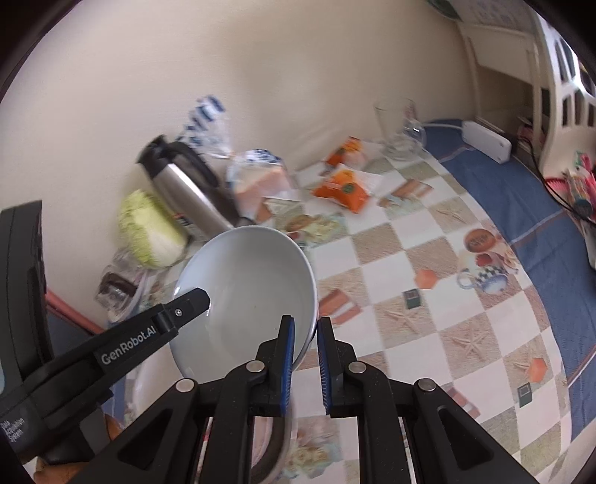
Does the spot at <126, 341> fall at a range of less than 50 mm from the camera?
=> no
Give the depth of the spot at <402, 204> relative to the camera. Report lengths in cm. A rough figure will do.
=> 34
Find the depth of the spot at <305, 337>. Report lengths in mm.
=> 119
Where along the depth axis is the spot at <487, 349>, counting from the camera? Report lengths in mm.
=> 177
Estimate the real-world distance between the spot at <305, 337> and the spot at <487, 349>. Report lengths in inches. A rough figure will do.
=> 9
